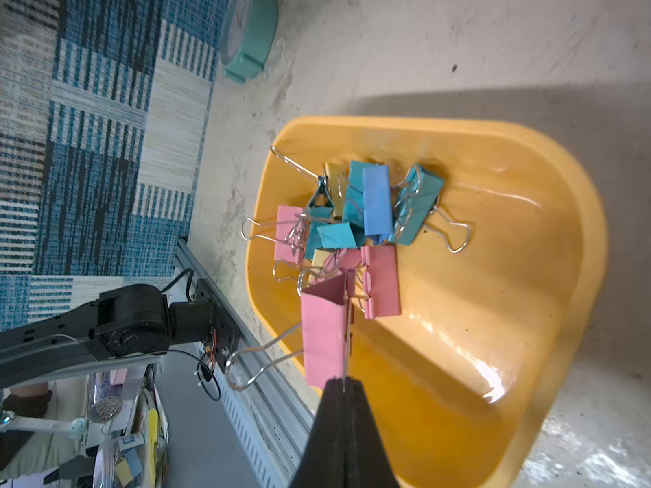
Prompt: Is the spot at pixel (582, 327) more than 20 cm from where the picture was taken?
Response: Nope

Prompt: what is distance of the spot at pixel (376, 105) to the camera
Response: 24.7 cm

Prompt: Say which is more distant from the camera: the spot at pixel (325, 449) or the spot at pixel (35, 177).
Response: The spot at pixel (35, 177)

Prompt: Work out how far the spot at pixel (478, 175) is from the camera's viewpoint.
Response: 16.7 cm

Prompt: Looking at this photo, what's the depth of the spot at pixel (274, 151)?
Response: 24.7 cm

